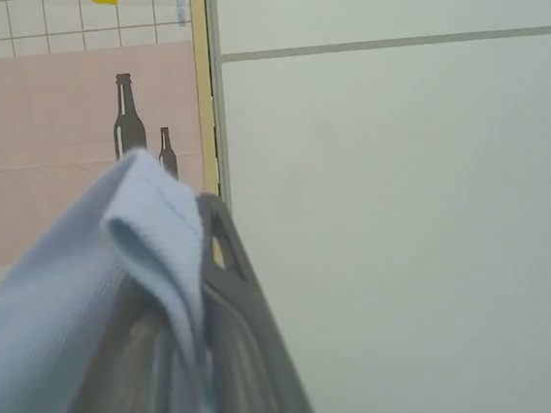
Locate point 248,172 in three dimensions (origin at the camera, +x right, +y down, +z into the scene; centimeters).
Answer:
(-4.6, -6.1, 84.8)

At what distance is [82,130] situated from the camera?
2.123 ft

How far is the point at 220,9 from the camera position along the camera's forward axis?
0.75m

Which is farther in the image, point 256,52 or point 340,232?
point 340,232

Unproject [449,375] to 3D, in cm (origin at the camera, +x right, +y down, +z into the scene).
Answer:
(33.5, 33.0, 106.2)

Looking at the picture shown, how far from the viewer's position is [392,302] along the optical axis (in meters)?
0.99

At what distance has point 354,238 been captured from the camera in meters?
0.93

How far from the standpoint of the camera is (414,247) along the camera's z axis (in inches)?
37.78

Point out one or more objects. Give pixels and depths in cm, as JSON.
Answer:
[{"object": "plain white wall panel", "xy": [476, 202], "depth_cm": 95.9}]

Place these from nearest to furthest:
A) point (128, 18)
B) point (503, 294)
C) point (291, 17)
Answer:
point (128, 18)
point (291, 17)
point (503, 294)

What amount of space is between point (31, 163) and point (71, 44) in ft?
0.60

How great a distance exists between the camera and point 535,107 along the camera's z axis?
3.043ft

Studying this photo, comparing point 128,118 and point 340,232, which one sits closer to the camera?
point 128,118

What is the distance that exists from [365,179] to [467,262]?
26.1cm

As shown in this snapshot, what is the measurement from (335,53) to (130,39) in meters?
0.35

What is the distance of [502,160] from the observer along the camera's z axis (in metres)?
0.94

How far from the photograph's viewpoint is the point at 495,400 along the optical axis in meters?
1.10

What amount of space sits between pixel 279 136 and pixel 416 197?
27.6 cm
